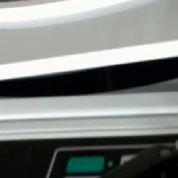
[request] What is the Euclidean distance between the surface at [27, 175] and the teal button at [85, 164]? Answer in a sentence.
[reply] The vector from the surface at [27, 175] to the teal button at [85, 164] has a length of 3.7cm.
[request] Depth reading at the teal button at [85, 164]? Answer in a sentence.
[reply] Seen from the camera, the teal button at [85, 164] lies at a depth of 18.8cm.
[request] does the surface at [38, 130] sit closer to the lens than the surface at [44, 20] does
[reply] yes
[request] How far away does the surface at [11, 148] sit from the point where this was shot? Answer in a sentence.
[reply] The picture puts the surface at [11, 148] at a depth of 21.4cm.
